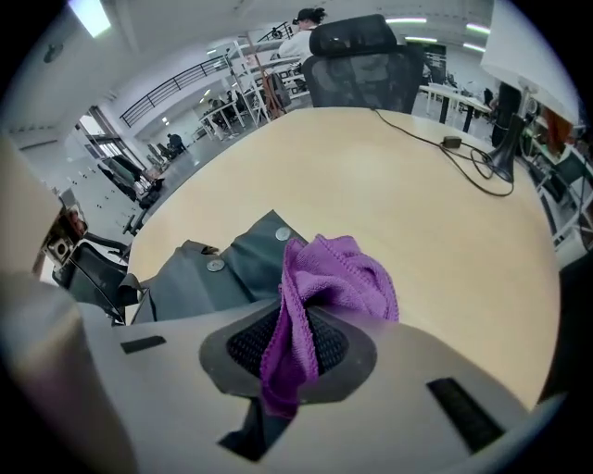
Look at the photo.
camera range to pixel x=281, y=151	0.326m
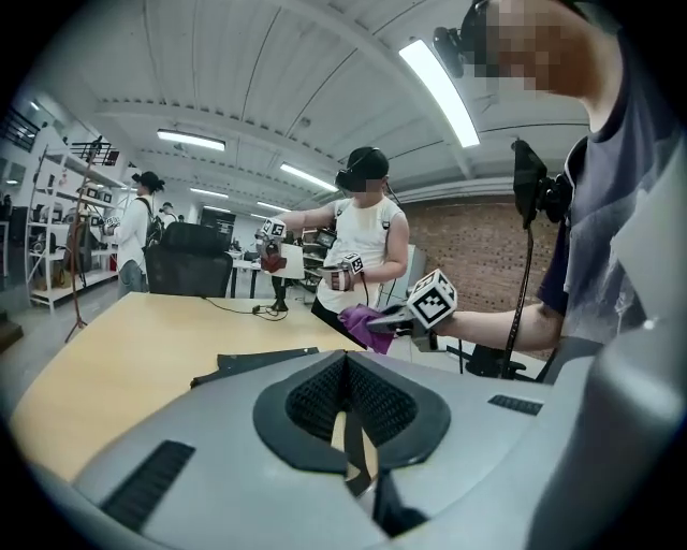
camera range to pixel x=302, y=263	0.865m
